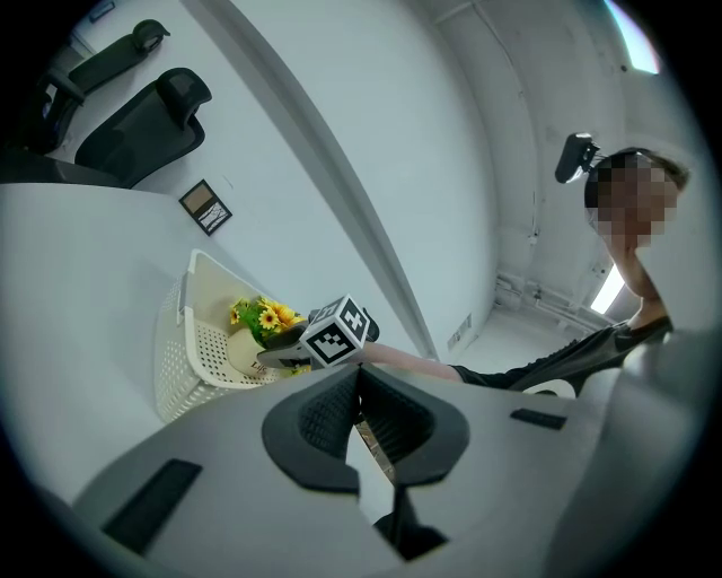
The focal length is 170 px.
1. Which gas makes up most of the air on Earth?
Nitrogen
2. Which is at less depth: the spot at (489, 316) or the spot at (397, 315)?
the spot at (397, 315)
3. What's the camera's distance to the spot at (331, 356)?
~22.6 cm
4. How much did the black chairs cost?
I can't tell the price of the chairs from a photo.
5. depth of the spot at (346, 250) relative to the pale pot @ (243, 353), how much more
~69.9 cm
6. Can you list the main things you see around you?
I see a basket, yellow flowers in a pot, black chairs, a small dark-framed item, a marker cube and a person.
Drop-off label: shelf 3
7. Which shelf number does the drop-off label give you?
The label gives shelf 3.
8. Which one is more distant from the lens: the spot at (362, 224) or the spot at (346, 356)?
the spot at (362, 224)
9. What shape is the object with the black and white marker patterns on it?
A cube
